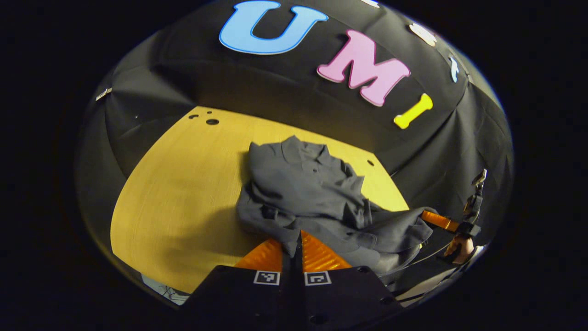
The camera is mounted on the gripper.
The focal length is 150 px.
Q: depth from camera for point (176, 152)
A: 33.1cm
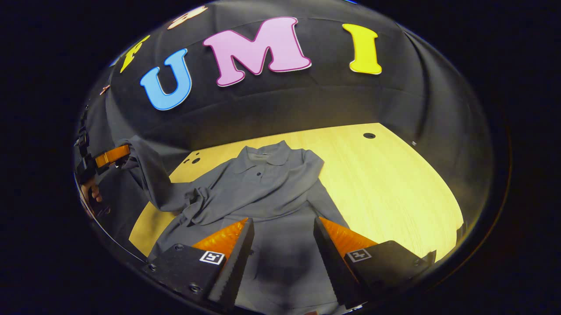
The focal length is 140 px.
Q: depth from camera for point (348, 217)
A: 25.1cm
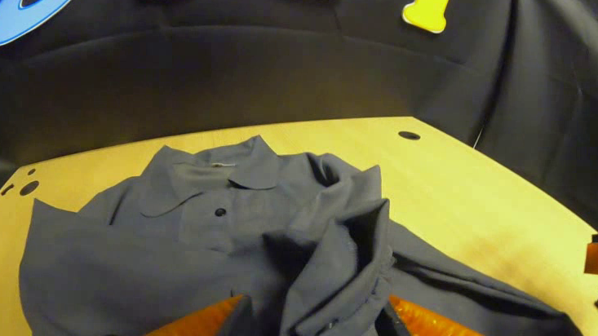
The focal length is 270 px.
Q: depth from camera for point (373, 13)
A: 42.3cm
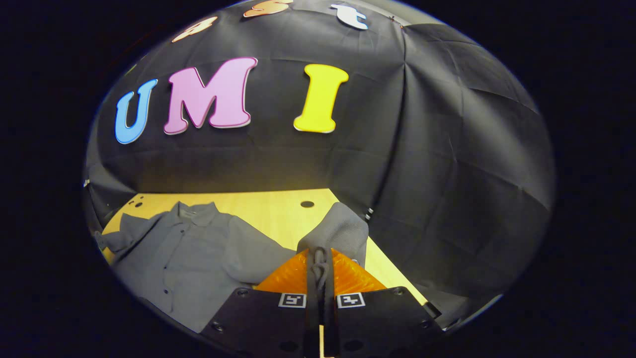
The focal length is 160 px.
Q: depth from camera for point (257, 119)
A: 49.2cm
